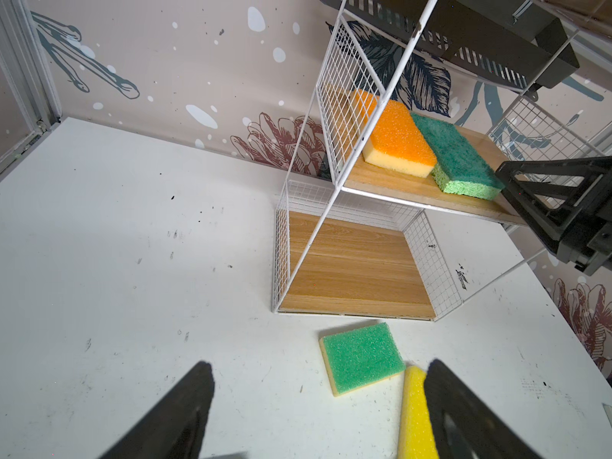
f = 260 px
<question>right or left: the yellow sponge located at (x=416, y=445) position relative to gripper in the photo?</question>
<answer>right</answer>
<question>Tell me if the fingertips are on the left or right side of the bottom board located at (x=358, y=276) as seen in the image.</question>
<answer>left</answer>
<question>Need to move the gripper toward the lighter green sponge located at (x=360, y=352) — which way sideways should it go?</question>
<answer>right</answer>
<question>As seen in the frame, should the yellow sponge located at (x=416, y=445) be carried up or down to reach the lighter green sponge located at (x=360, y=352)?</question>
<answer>up</answer>
